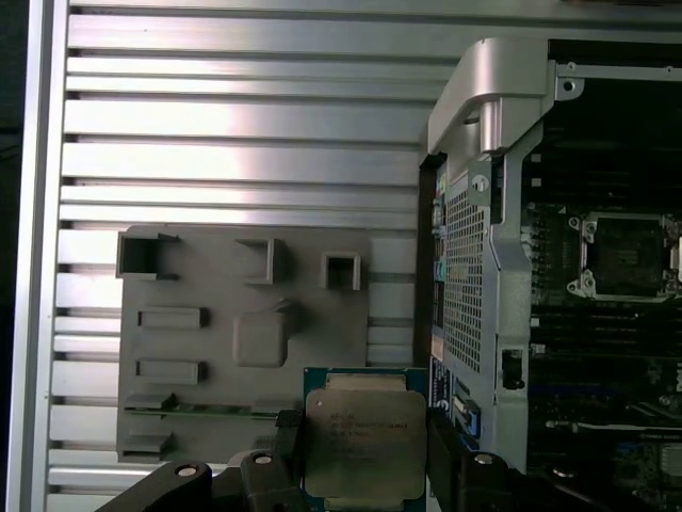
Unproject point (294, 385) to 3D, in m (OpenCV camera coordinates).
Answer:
(-0.039, 0.110, 0.372)

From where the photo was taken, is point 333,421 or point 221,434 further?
point 221,434

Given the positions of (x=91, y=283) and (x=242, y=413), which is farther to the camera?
(x=91, y=283)

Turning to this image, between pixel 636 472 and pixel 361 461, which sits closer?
pixel 361 461

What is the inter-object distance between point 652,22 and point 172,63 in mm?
445

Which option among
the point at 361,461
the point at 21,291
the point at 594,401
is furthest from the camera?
the point at 21,291

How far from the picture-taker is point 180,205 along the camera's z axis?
1.260 ft

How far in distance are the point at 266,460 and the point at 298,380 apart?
0.882ft

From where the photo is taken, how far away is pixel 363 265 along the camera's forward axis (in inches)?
14.80

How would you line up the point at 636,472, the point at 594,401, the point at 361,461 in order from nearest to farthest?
the point at 361,461
the point at 594,401
the point at 636,472

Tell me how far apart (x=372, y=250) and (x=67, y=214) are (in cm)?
28.1

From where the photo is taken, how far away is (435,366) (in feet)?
1.183

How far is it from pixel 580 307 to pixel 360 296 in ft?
0.613

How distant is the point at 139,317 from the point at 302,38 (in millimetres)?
289

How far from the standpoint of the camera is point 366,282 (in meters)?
0.375

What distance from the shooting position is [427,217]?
0.361 metres

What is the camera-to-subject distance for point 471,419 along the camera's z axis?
0.774 ft

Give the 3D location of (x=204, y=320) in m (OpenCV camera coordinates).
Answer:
(-0.119, 0.053, 0.373)

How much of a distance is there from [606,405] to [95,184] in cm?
46.9

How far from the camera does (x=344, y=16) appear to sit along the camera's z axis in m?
0.388

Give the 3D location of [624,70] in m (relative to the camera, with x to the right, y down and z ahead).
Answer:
(0.145, -0.096, 0.212)

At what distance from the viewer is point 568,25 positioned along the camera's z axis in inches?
15.21

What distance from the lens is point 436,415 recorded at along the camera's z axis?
0.483ft
